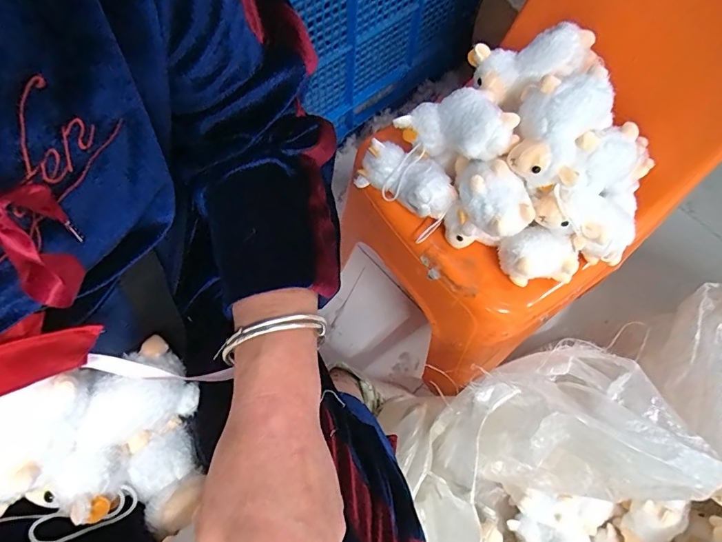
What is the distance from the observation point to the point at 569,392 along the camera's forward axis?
1.770 feet

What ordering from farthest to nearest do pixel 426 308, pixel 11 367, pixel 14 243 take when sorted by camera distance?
pixel 426 308, pixel 11 367, pixel 14 243

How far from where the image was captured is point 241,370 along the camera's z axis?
10.48 inches

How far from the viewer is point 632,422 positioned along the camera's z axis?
48.7 cm

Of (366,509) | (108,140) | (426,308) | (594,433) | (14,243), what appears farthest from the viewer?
(426,308)

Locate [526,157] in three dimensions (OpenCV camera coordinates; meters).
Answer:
(0.160, -0.110, 0.424)

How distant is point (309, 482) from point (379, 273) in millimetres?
640

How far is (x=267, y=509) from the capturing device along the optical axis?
0.224 meters

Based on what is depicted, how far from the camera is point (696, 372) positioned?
0.583 m

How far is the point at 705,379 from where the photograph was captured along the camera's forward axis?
1.874ft

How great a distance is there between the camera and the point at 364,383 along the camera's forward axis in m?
0.680

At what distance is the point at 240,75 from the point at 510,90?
12.12 inches

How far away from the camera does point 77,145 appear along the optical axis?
223mm

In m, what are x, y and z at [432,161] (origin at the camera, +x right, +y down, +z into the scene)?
(0.082, -0.127, 0.507)

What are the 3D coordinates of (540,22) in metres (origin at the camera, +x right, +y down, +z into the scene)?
(0.466, -0.645, 1.141)

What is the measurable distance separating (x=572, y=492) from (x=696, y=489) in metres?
0.163

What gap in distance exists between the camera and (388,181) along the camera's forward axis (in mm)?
524

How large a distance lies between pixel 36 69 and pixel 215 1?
0.102 m

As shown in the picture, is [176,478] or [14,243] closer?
[14,243]

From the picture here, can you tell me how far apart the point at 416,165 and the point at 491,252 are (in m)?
0.143

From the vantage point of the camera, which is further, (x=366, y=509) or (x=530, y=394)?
(x=530, y=394)

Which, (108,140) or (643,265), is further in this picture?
(643,265)

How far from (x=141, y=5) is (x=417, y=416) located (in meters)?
0.507
